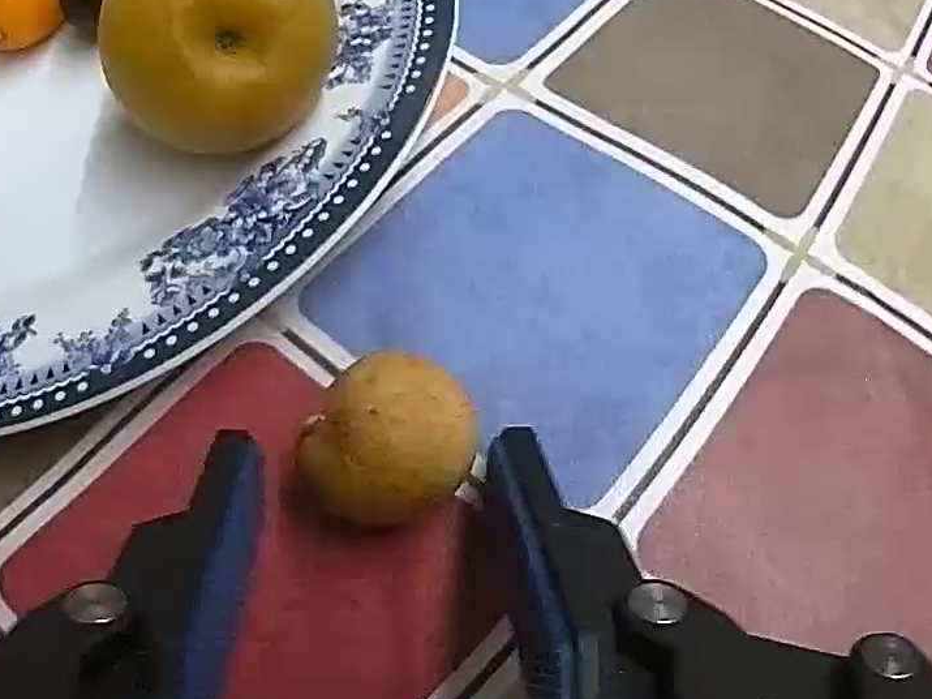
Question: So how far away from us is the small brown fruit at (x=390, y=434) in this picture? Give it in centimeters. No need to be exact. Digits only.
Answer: 11

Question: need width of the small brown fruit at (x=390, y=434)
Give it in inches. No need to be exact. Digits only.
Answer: 1

